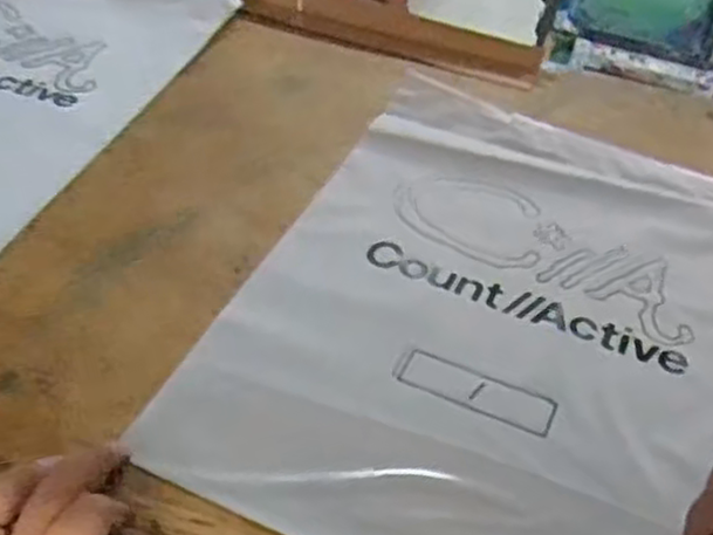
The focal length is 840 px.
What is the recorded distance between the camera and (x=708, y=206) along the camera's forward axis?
52.3 centimetres

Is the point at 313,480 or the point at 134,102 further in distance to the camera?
the point at 134,102

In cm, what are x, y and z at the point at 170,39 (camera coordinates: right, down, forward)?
(-13.5, -16.4, 62.7)

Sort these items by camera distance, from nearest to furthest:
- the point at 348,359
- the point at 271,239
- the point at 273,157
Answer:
the point at 348,359 → the point at 271,239 → the point at 273,157

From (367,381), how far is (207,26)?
34.8cm

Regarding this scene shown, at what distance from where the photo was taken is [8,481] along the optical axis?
0.33 metres

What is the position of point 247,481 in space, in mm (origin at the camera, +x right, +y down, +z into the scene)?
(-48, 95, 364)

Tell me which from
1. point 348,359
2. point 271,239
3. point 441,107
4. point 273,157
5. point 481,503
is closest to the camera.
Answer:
point 481,503

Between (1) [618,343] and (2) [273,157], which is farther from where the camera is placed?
(2) [273,157]

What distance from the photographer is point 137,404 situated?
1.261ft

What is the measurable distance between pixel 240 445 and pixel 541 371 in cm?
15.4

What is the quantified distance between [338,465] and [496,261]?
164 millimetres

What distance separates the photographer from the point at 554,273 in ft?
1.57

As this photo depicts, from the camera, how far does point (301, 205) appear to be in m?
0.50

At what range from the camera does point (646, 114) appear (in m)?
0.62

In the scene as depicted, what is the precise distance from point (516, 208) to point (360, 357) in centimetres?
15.5

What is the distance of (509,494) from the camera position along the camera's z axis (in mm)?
370

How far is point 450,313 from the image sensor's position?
450 mm

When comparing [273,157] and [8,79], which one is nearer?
[273,157]

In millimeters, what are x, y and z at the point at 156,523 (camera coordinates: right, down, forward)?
(-82, 105, 335)

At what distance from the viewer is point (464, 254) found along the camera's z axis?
0.48 meters

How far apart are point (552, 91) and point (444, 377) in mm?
293

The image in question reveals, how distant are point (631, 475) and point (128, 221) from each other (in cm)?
29.9
